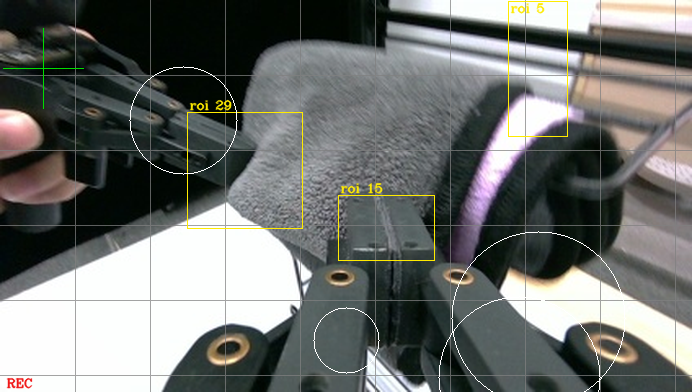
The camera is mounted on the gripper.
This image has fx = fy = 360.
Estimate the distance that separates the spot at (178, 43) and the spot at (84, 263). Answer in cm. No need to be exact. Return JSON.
{"result_cm": 82}
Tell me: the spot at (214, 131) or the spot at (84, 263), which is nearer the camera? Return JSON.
{"result": "spot at (214, 131)"}
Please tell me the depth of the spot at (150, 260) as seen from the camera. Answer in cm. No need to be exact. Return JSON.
{"result_cm": 46}
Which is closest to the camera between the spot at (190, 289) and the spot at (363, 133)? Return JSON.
{"result": "spot at (363, 133)"}
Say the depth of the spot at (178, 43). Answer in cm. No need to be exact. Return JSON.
{"result_cm": 114}
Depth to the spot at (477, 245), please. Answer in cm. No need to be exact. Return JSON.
{"result_cm": 12}
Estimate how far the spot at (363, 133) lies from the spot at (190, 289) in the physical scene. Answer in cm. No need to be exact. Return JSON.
{"result_cm": 36}
